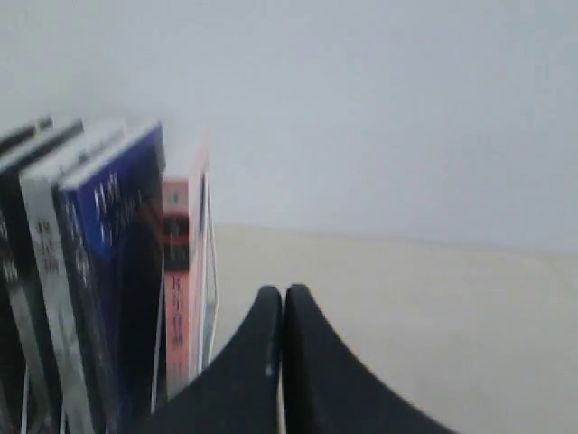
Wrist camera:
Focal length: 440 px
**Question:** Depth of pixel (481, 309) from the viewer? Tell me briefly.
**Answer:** About 55.0 centimetres.

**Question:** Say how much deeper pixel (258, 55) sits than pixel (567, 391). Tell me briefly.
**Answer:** Approximately 17.1 centimetres.

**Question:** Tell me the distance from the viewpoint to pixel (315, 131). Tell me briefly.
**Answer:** Roughly 64.3 centimetres from the viewpoint.

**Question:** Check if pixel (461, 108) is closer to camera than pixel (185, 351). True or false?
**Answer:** false

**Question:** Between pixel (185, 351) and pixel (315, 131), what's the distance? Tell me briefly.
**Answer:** 40.2 centimetres or so.

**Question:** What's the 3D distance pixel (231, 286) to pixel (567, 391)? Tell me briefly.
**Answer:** Approximately 37.4 centimetres.

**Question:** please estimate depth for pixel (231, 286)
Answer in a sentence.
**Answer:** I'd estimate 56.5 centimetres.

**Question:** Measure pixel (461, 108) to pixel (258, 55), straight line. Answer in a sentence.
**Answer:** I get 28.8 centimetres.

